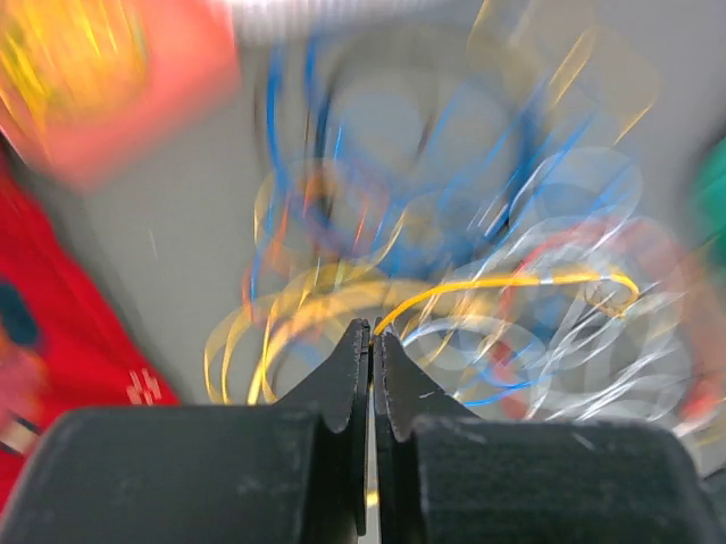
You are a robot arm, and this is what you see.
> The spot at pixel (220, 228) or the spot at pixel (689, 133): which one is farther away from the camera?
The spot at pixel (689, 133) is further away.
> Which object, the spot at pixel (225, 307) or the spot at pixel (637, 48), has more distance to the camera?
The spot at pixel (637, 48) is the more distant one.
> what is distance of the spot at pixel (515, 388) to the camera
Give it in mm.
Roughly 377mm.
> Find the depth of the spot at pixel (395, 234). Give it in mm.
I'd say 390mm.
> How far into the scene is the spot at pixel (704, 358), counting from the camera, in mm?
It's roughly 398mm from the lens.
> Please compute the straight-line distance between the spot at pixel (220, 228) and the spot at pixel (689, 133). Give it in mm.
468mm
